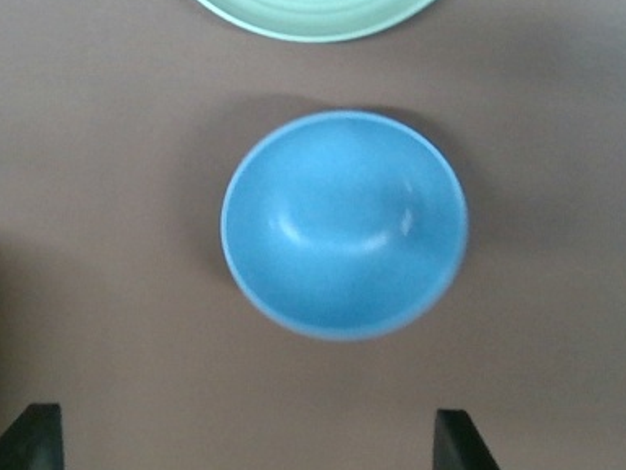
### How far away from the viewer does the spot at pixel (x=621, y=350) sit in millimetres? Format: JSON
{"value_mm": 441}

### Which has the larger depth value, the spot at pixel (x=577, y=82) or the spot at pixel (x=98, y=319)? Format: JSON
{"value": "spot at pixel (x=98, y=319)"}

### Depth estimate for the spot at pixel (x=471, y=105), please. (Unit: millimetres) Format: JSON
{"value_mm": 380}

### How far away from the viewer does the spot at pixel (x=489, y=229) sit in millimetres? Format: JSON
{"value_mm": 410}

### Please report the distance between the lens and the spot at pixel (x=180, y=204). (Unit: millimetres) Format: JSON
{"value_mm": 404}

